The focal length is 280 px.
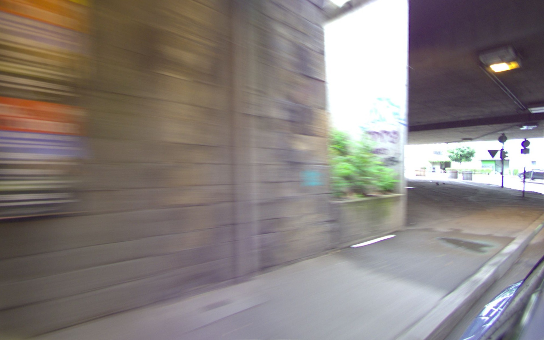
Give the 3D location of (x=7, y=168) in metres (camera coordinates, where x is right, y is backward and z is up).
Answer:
(-1.87, -2.02, -0.01)

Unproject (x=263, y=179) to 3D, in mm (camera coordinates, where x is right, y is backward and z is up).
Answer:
(-67, -3610, -157)

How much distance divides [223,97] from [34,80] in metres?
1.71

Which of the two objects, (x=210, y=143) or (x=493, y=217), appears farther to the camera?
(x=493, y=217)

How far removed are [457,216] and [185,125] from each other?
8.25 metres

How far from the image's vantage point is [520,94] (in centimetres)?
1157

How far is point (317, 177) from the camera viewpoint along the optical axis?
430cm

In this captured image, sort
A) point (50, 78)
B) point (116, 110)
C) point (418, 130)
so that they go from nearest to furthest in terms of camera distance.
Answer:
1. point (50, 78)
2. point (116, 110)
3. point (418, 130)

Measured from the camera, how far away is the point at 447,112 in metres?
15.2

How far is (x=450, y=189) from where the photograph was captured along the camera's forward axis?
17747 mm

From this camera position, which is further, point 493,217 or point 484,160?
point 484,160

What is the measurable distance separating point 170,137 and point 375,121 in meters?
5.44

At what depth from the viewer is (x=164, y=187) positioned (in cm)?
281

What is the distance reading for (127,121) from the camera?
2601mm

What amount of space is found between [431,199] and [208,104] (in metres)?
11.8

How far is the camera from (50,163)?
2197 millimetres

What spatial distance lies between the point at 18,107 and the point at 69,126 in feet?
1.07

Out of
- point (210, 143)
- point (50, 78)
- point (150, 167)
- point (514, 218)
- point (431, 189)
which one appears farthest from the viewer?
point (431, 189)

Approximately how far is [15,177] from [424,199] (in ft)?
43.5

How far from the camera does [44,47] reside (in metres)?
2.19

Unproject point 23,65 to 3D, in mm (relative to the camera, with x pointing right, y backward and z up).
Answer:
(-1830, -2107, 727)

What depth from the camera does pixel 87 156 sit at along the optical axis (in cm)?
240

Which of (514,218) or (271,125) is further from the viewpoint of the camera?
(514,218)
